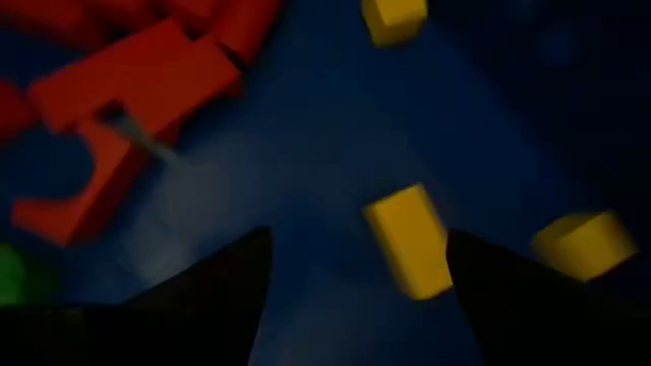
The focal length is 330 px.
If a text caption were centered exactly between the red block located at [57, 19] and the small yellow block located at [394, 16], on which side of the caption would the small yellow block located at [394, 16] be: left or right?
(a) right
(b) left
a
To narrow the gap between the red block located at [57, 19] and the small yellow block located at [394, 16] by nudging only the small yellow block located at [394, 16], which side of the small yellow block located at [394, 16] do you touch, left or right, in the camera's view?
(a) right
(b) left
a
